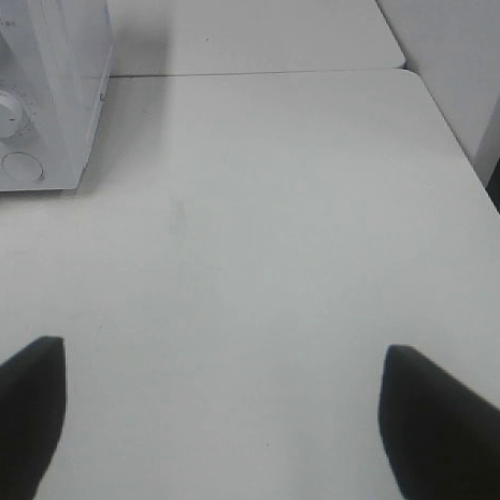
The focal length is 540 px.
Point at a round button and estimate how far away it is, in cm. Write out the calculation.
Pixel: (19, 166)
Endpoints: (2, 166), (41, 166)
Size in the image = 41 - 2 = 39 px
Physical size ~ 3.5 cm
Depth = focal length * physical size / size in the image = 540 * 3.5 / 39 = 48.5 cm
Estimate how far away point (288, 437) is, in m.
0.360
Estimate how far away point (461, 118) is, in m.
0.593
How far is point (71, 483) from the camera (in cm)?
34.4
